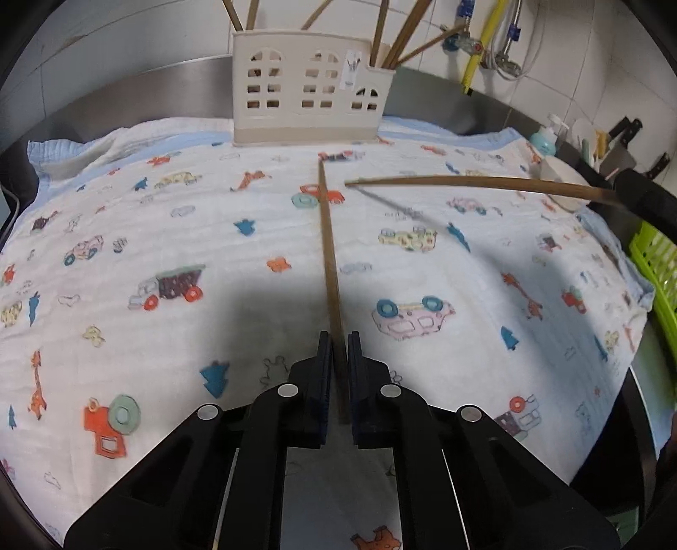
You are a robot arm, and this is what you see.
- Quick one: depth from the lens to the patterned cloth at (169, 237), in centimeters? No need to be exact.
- 16 centimeters
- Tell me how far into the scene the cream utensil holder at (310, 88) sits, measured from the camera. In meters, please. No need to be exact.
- 0.23 meters
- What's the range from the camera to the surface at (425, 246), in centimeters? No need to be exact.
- 19 centimeters
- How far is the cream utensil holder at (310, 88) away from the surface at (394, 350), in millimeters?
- 272 millimeters
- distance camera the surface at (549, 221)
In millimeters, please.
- 287 millimeters
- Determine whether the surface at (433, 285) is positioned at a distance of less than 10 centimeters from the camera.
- no
